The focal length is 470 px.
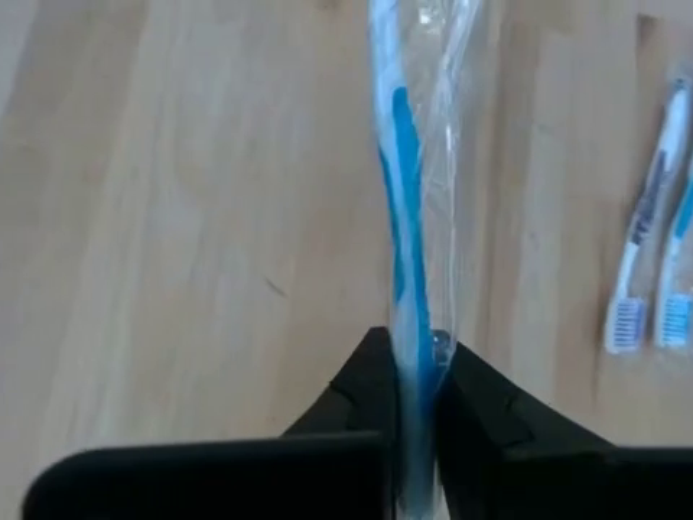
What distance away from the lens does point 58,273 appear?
0.689 feet

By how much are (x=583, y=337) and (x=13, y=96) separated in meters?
0.306

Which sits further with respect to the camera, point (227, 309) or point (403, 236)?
point (227, 309)

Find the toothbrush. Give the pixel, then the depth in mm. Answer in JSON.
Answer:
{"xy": [404, 217], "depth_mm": 95}

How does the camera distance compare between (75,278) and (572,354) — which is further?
(572,354)

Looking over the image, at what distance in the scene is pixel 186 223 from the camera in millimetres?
223

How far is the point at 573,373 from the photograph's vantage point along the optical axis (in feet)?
0.799

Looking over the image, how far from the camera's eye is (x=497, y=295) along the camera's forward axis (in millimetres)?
243

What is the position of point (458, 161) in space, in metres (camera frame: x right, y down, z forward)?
(0.061, -0.054, 0.252)

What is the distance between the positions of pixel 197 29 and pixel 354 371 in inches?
8.74

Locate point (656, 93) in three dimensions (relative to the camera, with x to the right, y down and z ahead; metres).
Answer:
(0.195, -0.105, 0.285)

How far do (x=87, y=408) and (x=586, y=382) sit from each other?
243mm

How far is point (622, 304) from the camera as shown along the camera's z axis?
0.818ft

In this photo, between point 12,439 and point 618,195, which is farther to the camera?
point 618,195

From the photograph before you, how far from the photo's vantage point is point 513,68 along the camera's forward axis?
269 millimetres

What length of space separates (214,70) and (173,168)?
0.182 ft

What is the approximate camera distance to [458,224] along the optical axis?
0.808 feet

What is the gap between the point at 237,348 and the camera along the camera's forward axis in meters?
0.217
